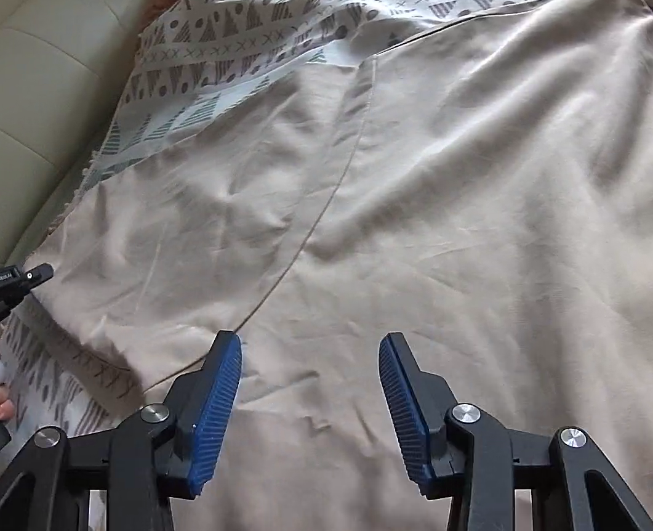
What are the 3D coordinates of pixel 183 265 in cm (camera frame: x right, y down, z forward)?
(-9.6, 0.1, 24.8)

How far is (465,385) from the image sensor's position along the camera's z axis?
0.126 meters

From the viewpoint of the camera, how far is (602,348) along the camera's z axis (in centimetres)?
10.5

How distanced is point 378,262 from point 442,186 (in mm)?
51

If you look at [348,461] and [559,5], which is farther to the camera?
[559,5]

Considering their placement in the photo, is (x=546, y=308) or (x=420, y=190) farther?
(x=420, y=190)

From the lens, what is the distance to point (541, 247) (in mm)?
140

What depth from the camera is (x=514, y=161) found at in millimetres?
169

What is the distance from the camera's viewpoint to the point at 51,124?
60.4 cm

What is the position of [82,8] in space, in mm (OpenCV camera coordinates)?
(-564, -587, 615)

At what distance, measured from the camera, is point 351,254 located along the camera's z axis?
18.7 centimetres

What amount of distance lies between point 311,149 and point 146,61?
0.441 meters

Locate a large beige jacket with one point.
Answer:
(496, 197)

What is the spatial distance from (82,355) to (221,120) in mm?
263

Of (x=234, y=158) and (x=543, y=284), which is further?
(x=234, y=158)

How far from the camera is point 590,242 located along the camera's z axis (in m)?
0.129

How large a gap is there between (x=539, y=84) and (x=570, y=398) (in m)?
0.177

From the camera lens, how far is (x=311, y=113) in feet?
0.946
